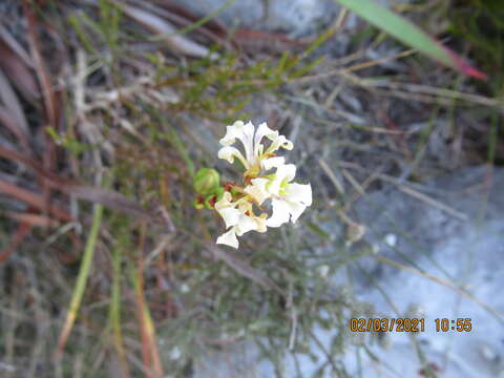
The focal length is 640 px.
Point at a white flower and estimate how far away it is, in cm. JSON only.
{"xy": [251, 144], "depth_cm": 17.8}
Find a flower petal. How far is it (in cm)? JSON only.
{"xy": [243, 137], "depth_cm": 17.4}
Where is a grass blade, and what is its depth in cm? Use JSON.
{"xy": [81, 278], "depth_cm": 27.5}
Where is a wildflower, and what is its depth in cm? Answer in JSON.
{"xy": [255, 183], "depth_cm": 16.4}
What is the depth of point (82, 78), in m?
0.277
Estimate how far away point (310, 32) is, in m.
0.288
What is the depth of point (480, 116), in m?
0.308
